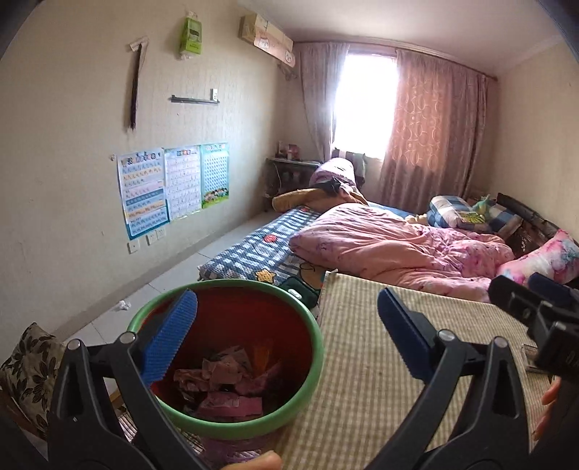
- Is pixel [263, 217] in excess of 1.2 m from the lens?
[A] Yes
[B] No
- A
- Is pixel [417, 102] in excess of 1 m from the lens?
[A] Yes
[B] No
- A
- Is pixel [152, 158] in excess of 2 m from the lens?
[A] Yes
[B] No
- B
- Is pixel [427, 166] in excess of 1.5 m from the lens?
[A] No
[B] Yes
- B
- Is pixel [370, 85] in excess of 1 m from the lens?
[A] No
[B] Yes
- B
- Is pixel [403, 146] in excess of 1 m from the lens?
[A] No
[B] Yes
- B
- I want to know how far pixel [370, 85] is from pixel [263, 217].
[A] 1.15 m
[B] 0.31 m
[C] 0.60 m
[D] 2.20 m
- D
- Need depth of pixel [263, 266] from the camera.
[A] 0.62 m
[B] 1.02 m
- B
